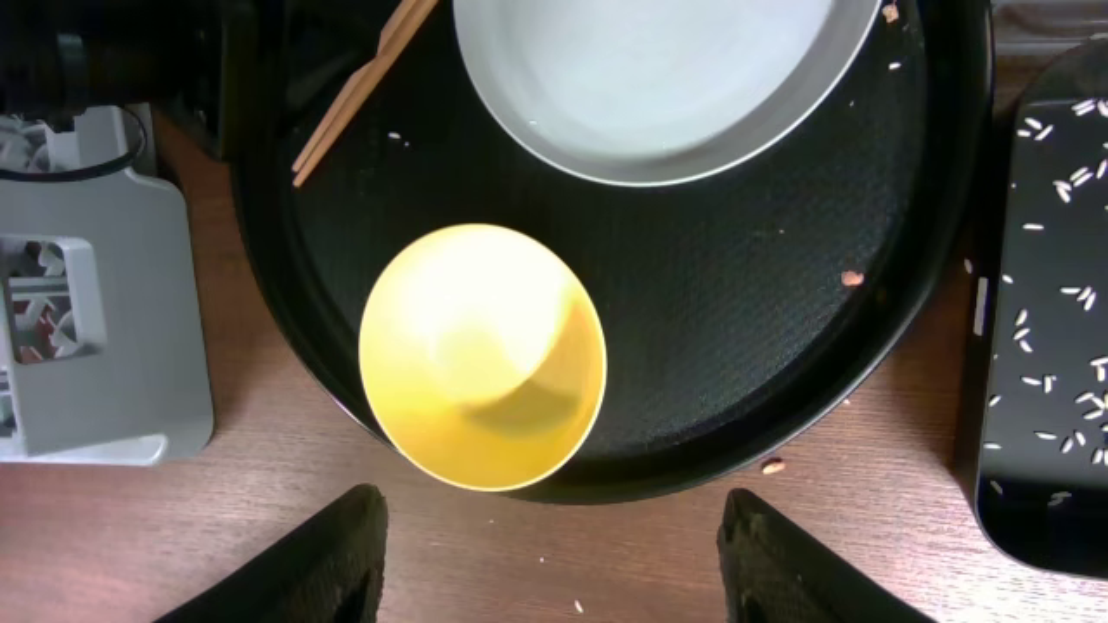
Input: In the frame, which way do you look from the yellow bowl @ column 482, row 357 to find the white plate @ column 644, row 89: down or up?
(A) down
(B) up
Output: B
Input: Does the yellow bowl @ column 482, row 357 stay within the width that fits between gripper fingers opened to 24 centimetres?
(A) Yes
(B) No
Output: A
